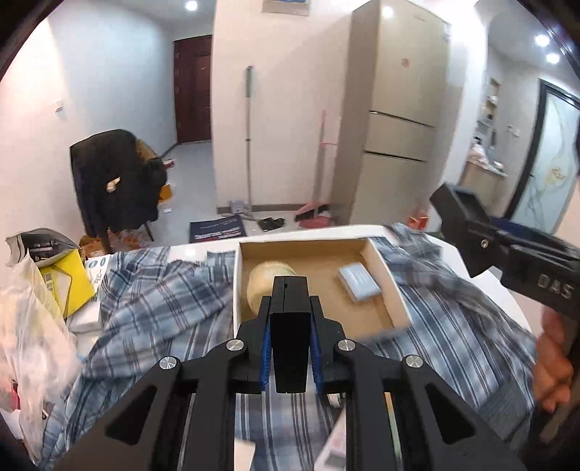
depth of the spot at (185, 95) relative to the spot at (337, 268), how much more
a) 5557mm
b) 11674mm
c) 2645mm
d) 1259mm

c) 2645mm

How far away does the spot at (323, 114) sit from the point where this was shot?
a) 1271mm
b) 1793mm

a) 1271mm

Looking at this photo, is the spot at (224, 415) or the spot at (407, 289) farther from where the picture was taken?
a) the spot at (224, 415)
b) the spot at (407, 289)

b) the spot at (407, 289)

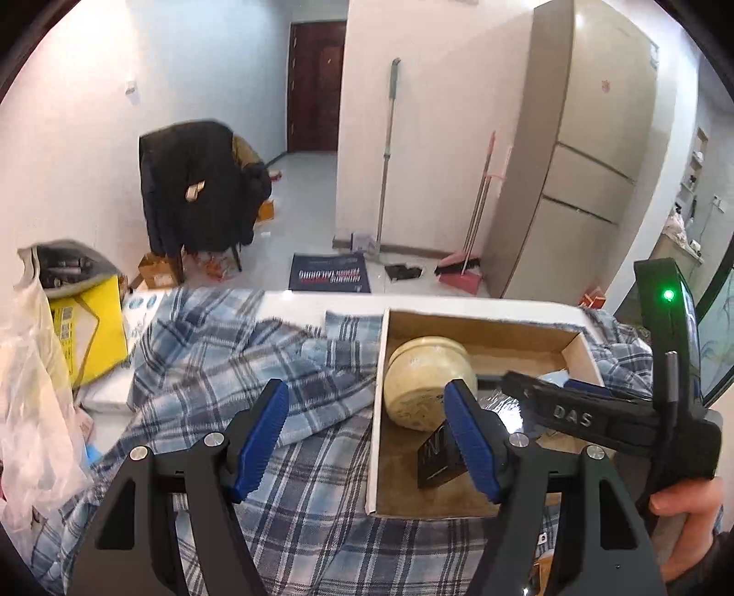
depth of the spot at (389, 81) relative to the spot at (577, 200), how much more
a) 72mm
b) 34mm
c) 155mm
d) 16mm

c) 155mm

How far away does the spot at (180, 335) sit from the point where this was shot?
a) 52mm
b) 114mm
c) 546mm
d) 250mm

d) 250mm

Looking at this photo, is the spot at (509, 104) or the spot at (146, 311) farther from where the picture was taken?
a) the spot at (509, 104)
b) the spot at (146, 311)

a) the spot at (509, 104)

